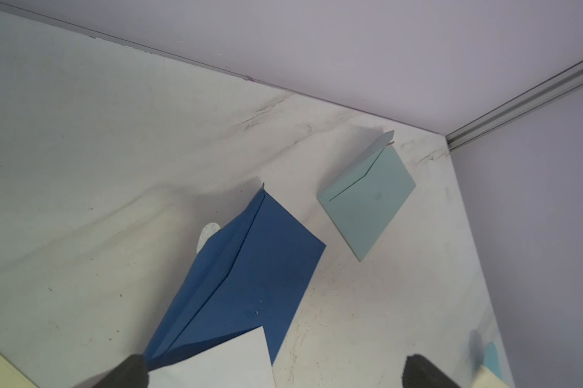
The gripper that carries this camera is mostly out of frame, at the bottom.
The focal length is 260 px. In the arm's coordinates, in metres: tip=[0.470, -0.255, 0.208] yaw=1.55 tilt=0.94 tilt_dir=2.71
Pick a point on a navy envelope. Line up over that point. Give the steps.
Navy envelope: at (242, 290)
Going straight down, the gripper lands at: (186, 345)
Offset right in the image ~ 0.053 m
Offset up in the image ~ 0.050 m
Image right, in the arm's axes = (cos(yaw), sin(yaw)) = (cos(1.55), sin(1.55)) = (0.021, 1.000)
Image up, in the arm's axes = (-sin(yaw), cos(yaw)) = (-1.000, 0.021)
Move = offset right * image right + offset up * image up = 0.053 * (0.021, 1.000) + 0.050 * (-1.000, 0.021) = (-0.049, 0.054) m
Target = tip + move = (0.470, -0.255) + (-0.049, 0.054) = (0.421, -0.201) m
Length of the move = sqrt((-0.049)**2 + 0.054**2) = 0.073 m
Lined up before moving (within 0.02 m)? 0.073 >= 0.02, so no
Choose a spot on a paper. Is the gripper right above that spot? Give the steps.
Paper: at (364, 198)
Going straight down, the gripper lands at: (186, 345)
Offset right in the image ~ 0.249 m
Offset up in the image ~ 0.194 m
Image right, in the arm's axes = (cos(yaw), sin(yaw)) = (cos(1.55), sin(1.55)) = (0.021, 1.000)
Image up, in the arm's axes = (-sin(yaw), cos(yaw)) = (-1.000, 0.021)
Move = offset right * image right + offset up * image up = 0.249 * (0.021, 1.000) + 0.194 * (-1.000, 0.021) = (-0.189, 0.253) m
Target = tip + move = (0.470, -0.255) + (-0.189, 0.253) = (0.281, -0.002) m
Length of the move = sqrt((-0.189)**2 + 0.253**2) = 0.316 m
Lined up (within 0.02 m)? 0.316 >= 0.02, so no
